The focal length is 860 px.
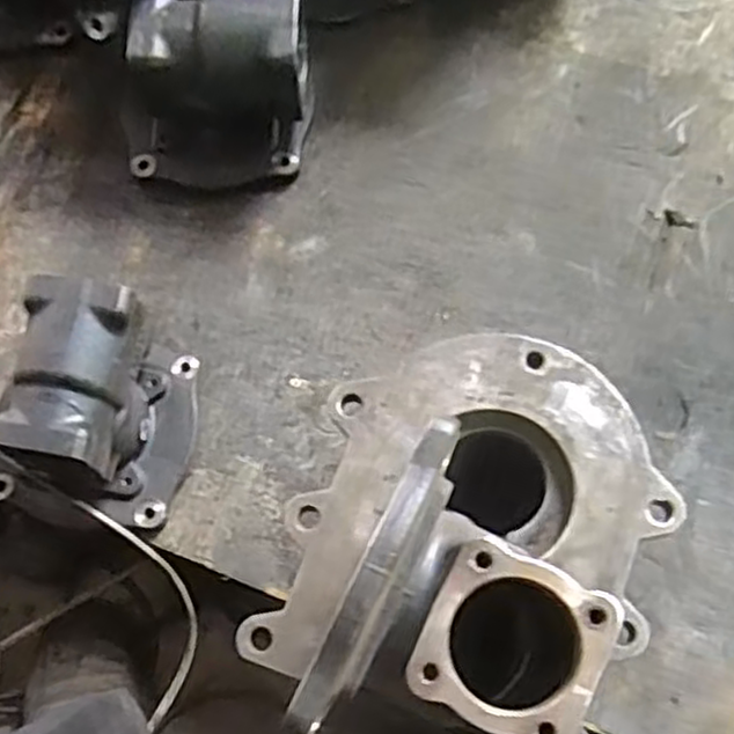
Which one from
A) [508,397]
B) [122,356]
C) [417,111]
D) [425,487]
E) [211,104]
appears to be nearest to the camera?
[425,487]

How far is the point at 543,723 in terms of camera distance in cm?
32.6

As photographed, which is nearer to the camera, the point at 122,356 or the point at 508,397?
the point at 508,397

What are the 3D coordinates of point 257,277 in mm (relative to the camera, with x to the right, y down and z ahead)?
(-89, -70, 700)

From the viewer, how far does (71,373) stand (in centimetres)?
56.2

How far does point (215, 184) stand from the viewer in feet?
2.381

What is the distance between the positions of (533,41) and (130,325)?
427 millimetres

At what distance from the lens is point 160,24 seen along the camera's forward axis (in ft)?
2.133

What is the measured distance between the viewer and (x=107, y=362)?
0.576 m

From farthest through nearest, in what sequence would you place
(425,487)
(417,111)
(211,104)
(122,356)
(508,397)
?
(417,111) > (211,104) > (122,356) > (508,397) > (425,487)

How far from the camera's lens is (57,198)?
0.733 m

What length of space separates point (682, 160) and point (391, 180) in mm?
232

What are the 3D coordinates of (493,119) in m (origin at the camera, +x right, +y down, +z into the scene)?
(0.103, -0.200, 0.743)

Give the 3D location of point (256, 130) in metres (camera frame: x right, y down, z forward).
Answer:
(-0.090, -0.187, 0.711)

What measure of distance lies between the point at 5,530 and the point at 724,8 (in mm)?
760

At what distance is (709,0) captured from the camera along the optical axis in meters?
0.779

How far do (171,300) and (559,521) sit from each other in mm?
370

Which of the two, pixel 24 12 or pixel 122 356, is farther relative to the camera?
pixel 24 12

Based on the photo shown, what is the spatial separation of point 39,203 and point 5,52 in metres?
0.155

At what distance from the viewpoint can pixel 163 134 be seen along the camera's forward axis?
0.718m

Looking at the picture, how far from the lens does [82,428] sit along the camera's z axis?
555 mm

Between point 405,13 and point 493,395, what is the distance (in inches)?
16.57

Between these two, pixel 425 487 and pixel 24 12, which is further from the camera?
pixel 24 12
